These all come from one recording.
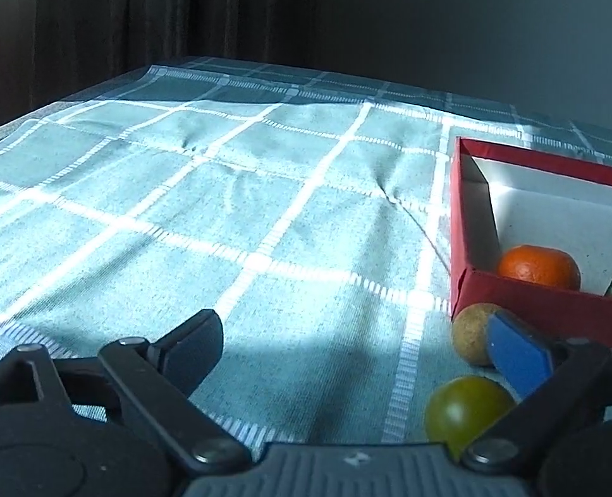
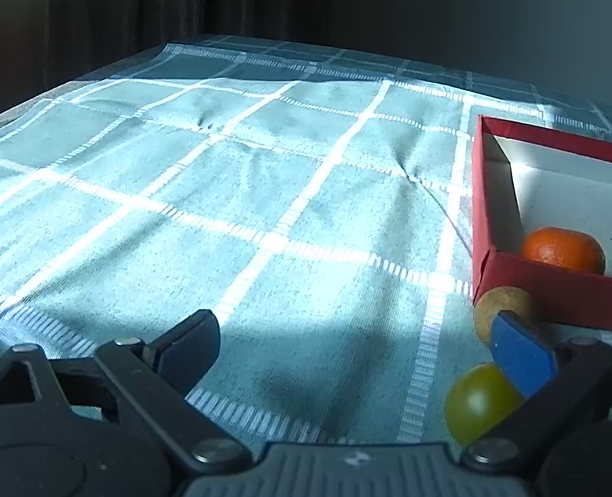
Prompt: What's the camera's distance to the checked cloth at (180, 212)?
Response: about 26.4 centimetres

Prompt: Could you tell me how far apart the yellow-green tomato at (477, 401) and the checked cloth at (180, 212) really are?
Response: about 19.1 centimetres

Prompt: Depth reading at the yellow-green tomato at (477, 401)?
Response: about 13.9 centimetres

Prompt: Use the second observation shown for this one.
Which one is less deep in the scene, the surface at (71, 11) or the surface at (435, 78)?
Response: the surface at (435, 78)

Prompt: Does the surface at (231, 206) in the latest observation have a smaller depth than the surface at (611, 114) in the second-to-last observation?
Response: yes

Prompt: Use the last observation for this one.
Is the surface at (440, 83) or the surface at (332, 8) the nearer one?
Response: the surface at (440, 83)

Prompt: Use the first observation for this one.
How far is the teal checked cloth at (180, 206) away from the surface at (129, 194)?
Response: about 3.9 centimetres

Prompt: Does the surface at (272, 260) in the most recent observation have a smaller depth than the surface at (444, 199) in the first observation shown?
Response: yes

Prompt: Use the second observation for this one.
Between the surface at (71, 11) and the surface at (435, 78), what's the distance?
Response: about 66.0 centimetres

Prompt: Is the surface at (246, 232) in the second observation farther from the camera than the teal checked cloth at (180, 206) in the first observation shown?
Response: no

